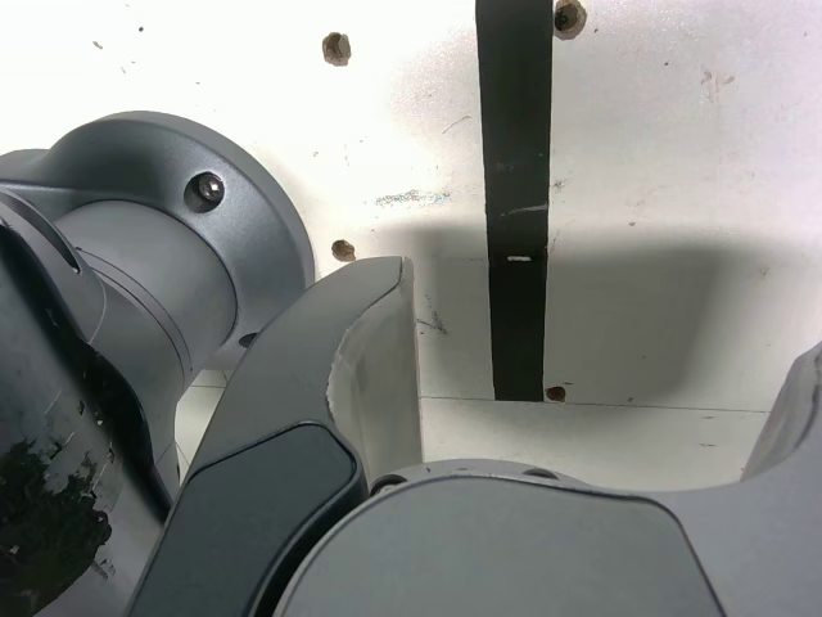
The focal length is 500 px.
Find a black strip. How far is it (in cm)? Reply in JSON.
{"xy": [515, 28], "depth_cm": 13.4}
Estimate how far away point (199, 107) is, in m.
0.161
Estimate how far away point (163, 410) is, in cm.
14.1
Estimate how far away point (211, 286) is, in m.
0.161
